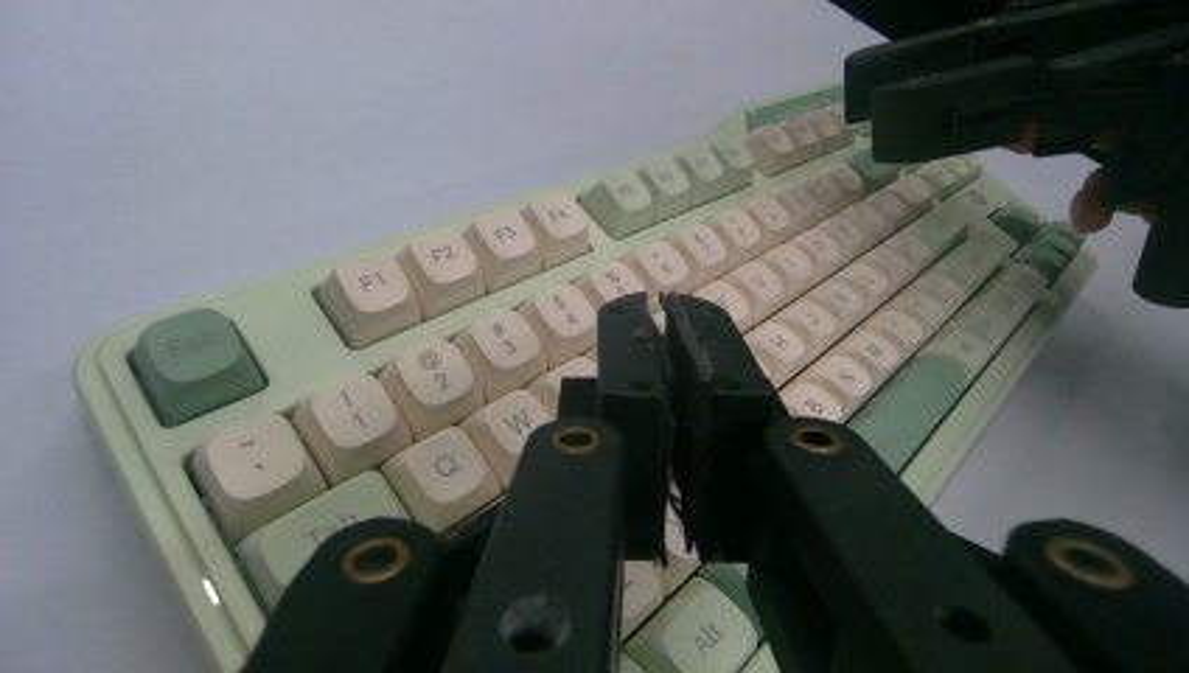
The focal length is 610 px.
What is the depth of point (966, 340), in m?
0.202
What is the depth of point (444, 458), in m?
0.122
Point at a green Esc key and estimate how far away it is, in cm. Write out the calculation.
Position in the image: (194, 368)
Edge pixels: (143, 388), (241, 340)
Apparent size = √((241 - 143)² + (388 - 340)²) = 109 px
Physical size ≈ 2.0 cm
Depth = focal length · physical size / apparent size = 610 · 2.0 / 109 = 11.2 cm
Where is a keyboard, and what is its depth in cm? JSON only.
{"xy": [312, 402], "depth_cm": 11.8}
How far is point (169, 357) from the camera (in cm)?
11.3
